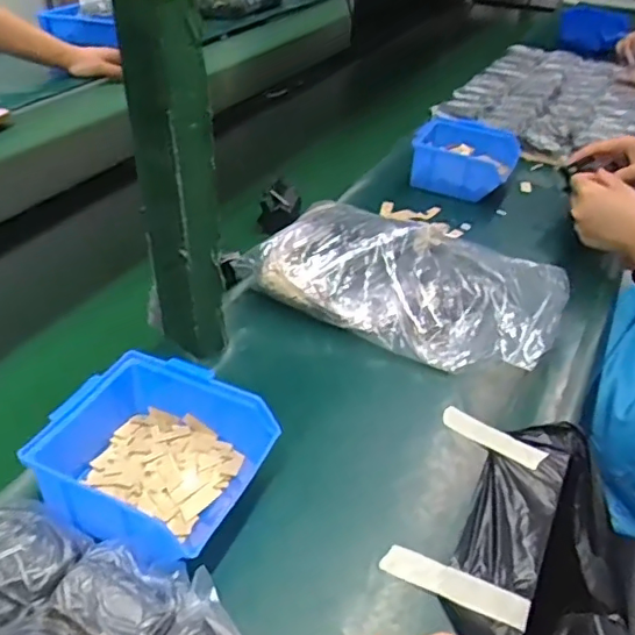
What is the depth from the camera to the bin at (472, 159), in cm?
90.0
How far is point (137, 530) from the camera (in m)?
0.430
